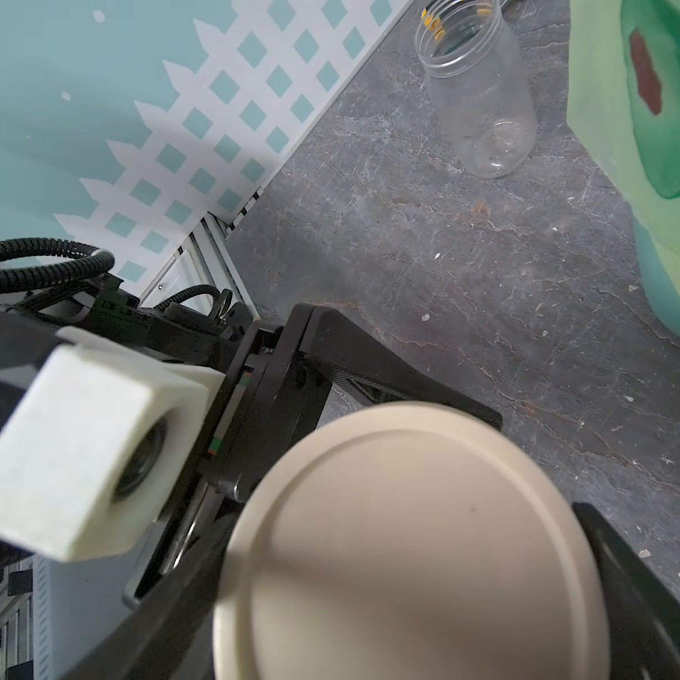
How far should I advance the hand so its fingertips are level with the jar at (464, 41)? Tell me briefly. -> Roughly 280 mm ahead of the tips.
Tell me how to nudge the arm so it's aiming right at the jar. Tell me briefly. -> Slide 47 mm to the right and 141 mm up.
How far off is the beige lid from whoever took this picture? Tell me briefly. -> Depth: 76 mm.
